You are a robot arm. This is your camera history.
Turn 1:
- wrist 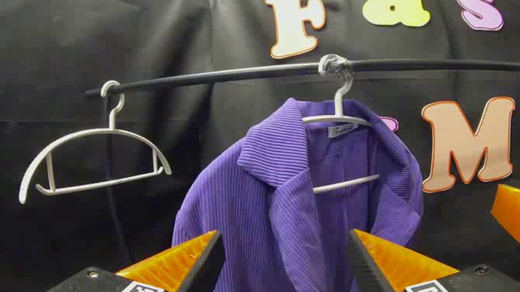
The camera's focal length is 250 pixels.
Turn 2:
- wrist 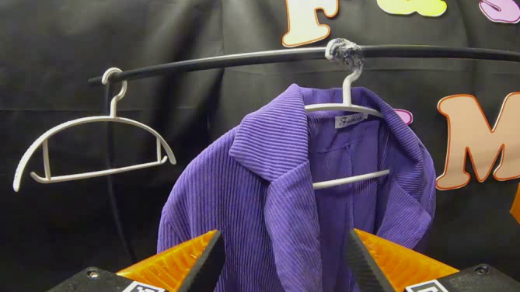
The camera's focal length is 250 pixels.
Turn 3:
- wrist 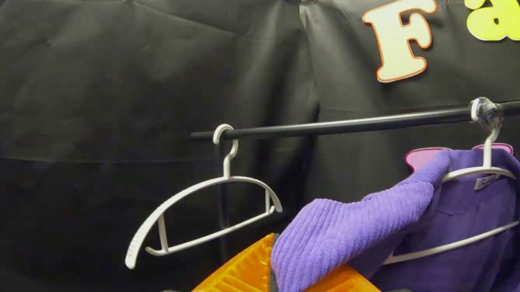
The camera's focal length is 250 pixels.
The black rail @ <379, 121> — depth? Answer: I'd estimate 254 mm.
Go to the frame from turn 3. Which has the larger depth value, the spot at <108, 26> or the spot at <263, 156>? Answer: The spot at <263, 156> is further away.
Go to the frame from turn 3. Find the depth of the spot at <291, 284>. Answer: I'd estimate 89 mm.
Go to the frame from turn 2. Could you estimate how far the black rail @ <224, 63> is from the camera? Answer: I'd estimate 294 mm.
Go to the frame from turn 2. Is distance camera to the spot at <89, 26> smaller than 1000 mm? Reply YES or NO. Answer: YES
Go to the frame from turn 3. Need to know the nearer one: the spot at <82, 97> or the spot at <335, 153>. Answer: That's the spot at <82, 97>.
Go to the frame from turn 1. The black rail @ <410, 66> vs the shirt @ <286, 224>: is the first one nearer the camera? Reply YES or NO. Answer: NO
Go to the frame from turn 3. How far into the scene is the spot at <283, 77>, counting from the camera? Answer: The camera is 768 mm from the spot at <283, 77>.
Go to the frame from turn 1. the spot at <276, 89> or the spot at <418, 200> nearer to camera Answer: The spot at <418, 200> is closer to the camera.
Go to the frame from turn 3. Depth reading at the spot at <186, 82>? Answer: Approximately 510 mm.
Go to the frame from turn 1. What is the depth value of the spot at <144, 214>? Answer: Approximately 595 mm.
